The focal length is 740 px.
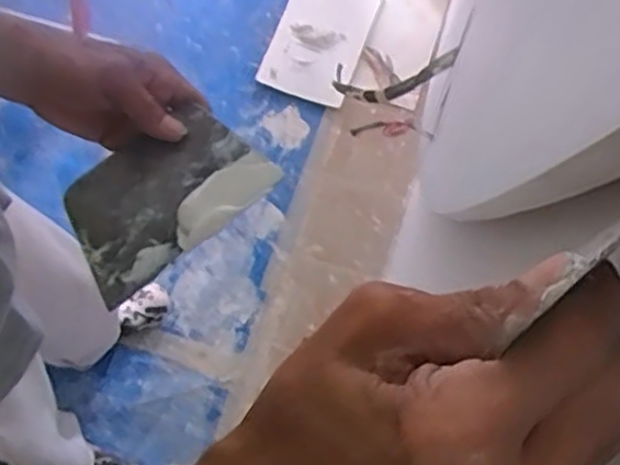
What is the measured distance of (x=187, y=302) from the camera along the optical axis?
156.3 cm

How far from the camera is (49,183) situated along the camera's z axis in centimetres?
163.0

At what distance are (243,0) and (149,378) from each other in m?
0.997

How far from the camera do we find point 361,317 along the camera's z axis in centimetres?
22.0

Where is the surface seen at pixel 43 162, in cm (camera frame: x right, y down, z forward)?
(-59.8, -15.6, 164.5)

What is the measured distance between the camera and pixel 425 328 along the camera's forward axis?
0.714 feet

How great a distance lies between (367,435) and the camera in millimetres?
198

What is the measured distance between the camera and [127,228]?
49.8cm

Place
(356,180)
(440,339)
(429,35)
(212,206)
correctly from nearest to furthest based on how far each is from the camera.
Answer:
(440,339)
(212,206)
(356,180)
(429,35)

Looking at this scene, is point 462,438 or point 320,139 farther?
point 320,139

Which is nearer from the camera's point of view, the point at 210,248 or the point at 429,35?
the point at 210,248

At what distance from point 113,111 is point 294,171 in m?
1.250

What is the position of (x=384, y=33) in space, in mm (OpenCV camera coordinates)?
(188, -502, 1884)

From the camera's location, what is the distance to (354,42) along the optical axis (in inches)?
72.72

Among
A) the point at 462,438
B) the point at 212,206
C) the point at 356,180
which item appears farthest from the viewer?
the point at 356,180

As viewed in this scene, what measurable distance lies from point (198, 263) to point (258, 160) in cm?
110.6

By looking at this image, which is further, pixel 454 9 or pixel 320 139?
pixel 454 9

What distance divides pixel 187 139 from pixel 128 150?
0.045 meters

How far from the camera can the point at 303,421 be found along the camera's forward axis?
21.5 centimetres

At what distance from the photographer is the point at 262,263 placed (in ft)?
5.293

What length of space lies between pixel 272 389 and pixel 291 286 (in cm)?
136.8

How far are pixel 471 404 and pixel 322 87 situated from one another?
1629 millimetres

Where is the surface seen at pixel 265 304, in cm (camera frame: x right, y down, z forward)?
(-9.6, 15.3, 158.0)
